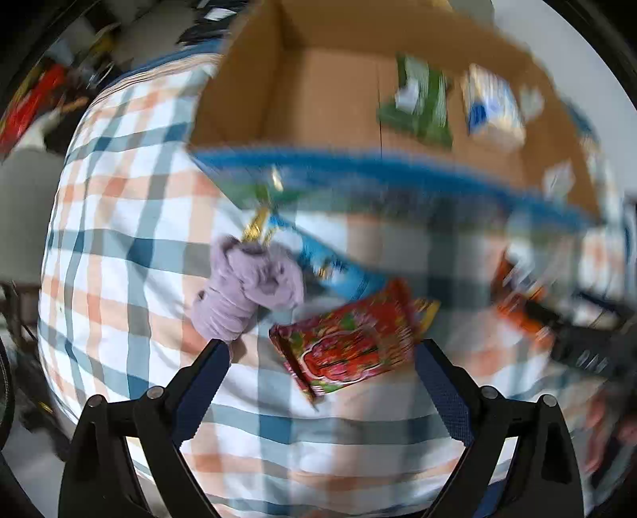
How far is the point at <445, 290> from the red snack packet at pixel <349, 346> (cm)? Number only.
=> 10.4
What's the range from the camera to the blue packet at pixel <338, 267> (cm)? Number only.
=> 19.7
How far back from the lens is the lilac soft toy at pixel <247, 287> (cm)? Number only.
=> 16.5
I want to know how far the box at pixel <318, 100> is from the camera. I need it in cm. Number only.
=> 21.1
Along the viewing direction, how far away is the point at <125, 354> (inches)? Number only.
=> 7.5
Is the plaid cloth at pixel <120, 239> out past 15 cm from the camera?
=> yes
